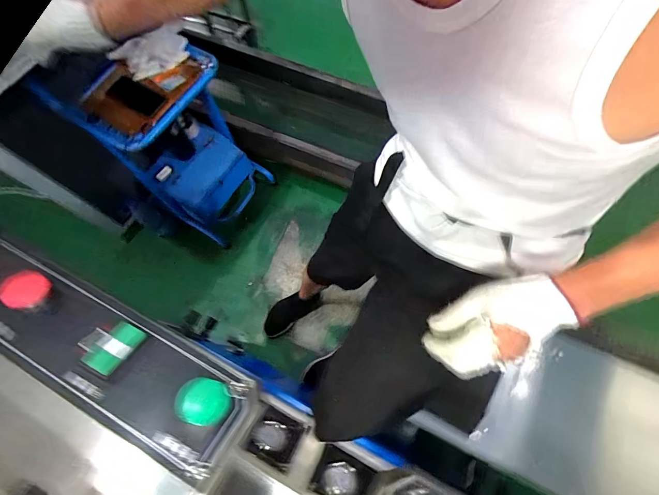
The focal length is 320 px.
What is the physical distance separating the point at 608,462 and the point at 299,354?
0.949 m

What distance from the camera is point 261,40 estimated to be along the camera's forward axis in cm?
183.7

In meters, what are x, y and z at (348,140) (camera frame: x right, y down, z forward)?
(0.093, -0.517, 1.561)

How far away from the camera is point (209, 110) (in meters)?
1.307

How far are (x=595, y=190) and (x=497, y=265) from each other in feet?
0.514

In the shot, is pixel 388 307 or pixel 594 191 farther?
pixel 388 307

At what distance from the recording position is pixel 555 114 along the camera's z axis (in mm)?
193

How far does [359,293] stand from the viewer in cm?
134.6

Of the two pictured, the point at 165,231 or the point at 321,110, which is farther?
the point at 165,231

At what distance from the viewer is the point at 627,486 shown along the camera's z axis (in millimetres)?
821

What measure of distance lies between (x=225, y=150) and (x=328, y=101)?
58.2 cm

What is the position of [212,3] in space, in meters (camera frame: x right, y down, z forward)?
(-0.586, -1.216, 1.619)

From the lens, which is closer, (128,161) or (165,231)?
(128,161)

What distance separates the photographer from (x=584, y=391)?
3.319 ft

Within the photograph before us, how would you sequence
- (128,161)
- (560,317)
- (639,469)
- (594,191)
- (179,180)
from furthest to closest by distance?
(179,180) > (128,161) > (639,469) > (560,317) > (594,191)

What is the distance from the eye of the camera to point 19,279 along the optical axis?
0.349m

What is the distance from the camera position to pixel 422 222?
0.494 m

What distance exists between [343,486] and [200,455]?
0.327 meters

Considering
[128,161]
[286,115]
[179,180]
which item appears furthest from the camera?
[286,115]

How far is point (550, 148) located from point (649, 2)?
98mm

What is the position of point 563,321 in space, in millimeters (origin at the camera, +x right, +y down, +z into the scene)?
(259, 82, 359)

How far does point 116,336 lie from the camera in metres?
0.340

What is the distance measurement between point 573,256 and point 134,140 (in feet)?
3.315
